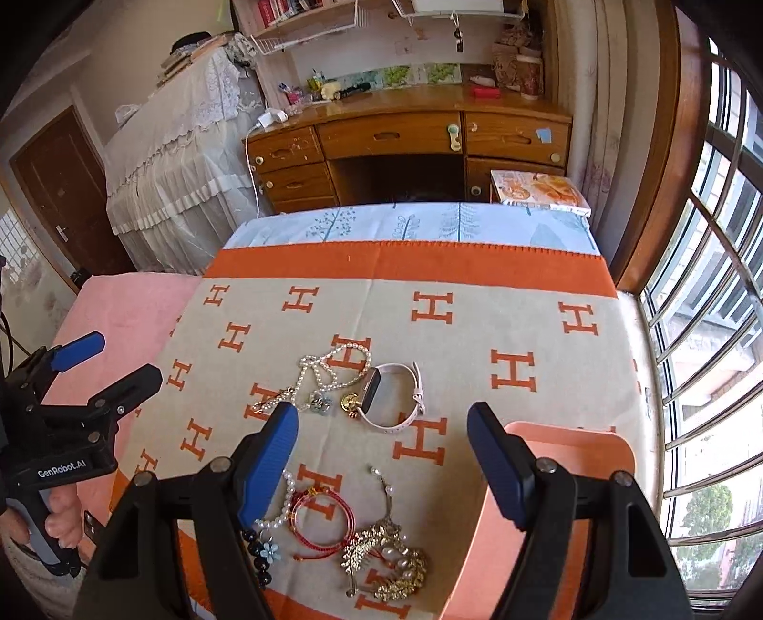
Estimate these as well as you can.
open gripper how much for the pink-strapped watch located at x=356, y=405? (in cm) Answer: It measures about 8.2 cm.
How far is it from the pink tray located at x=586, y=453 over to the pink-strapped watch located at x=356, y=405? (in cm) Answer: approx 22.5 cm
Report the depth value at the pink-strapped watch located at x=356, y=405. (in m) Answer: About 0.273 m from the camera.
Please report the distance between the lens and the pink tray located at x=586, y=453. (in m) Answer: The pink tray located at x=586, y=453 sits about 0.197 m away.
